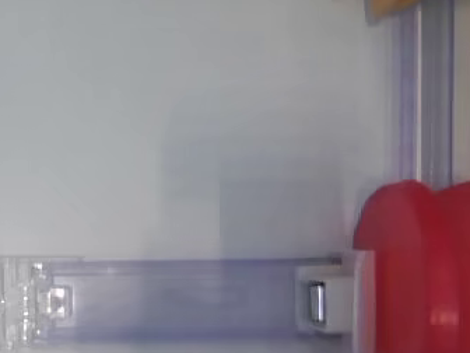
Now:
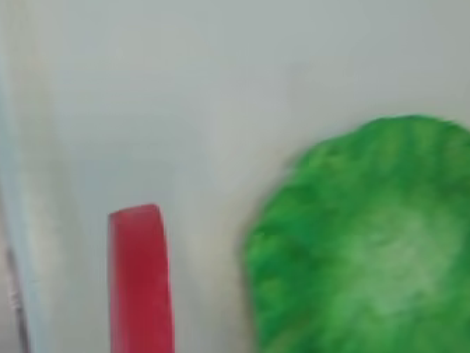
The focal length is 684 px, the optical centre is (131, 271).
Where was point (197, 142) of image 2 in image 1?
out of view
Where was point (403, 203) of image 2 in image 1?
out of view
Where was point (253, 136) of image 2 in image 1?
out of view
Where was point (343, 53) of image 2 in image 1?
out of view
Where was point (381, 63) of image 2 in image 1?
out of view
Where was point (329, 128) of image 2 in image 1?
out of view
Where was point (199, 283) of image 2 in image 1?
out of view
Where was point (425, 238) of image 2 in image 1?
out of view
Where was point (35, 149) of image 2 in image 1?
out of view
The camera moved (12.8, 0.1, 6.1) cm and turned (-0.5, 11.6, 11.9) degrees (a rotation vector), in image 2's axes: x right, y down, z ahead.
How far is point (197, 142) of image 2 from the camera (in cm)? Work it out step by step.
Match in image 1: out of view, so can't triangulate
Depth ≈ 26.0 cm
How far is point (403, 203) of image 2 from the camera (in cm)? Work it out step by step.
Match in image 1: out of view, so can't triangulate
Depth ≈ 25.8 cm
